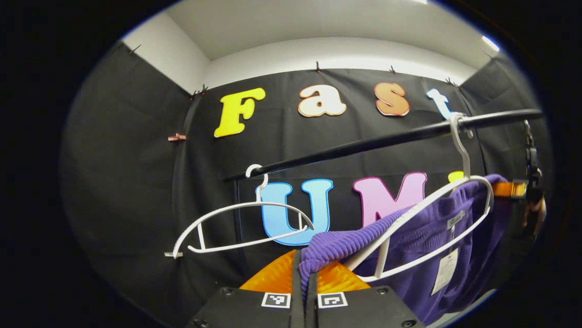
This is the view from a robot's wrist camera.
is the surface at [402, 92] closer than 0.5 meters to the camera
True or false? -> False
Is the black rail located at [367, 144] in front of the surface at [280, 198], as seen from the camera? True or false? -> True
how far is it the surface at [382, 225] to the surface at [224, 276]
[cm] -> Approximately 85.8 centimeters.
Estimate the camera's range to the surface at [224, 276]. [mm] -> Estimated at 598 millimeters.
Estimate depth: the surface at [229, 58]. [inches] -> Approximately 57.6 inches.
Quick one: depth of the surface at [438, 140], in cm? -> The camera is 57.0 centimeters from the surface at [438, 140].
